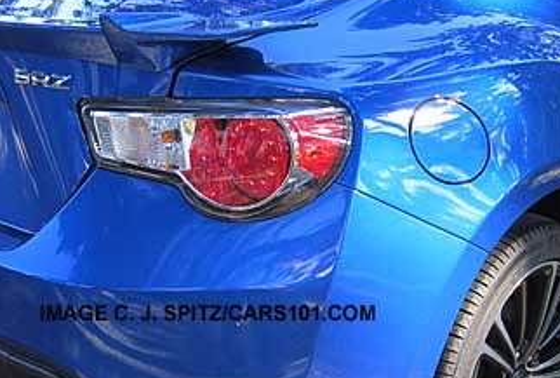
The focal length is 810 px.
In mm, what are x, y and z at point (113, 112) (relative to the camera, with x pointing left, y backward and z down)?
(295, -1468, -136)

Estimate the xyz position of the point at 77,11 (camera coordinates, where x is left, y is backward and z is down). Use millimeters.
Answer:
(419, -1714, -368)

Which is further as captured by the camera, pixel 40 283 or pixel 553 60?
pixel 553 60

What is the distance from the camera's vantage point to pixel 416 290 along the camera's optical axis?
1.49m

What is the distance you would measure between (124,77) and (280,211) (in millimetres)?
370

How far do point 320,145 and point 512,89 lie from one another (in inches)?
20.2

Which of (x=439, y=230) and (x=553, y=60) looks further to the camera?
(x=553, y=60)

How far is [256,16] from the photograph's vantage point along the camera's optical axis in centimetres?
162

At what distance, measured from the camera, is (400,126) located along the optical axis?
1499 millimetres

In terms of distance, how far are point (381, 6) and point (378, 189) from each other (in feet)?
1.53

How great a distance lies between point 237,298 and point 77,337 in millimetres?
300

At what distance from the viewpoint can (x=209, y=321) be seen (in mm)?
1397

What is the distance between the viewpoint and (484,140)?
1.61m

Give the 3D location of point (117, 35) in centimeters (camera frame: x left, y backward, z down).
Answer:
(27, -139, -26)

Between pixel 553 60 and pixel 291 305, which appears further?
pixel 553 60

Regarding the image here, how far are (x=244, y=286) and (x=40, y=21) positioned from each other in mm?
677

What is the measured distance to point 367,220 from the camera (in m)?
1.43

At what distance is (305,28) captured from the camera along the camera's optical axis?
61.8 inches

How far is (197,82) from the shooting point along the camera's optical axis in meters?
1.44

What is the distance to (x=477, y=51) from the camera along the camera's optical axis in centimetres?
169

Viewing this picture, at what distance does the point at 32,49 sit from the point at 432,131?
0.77 meters
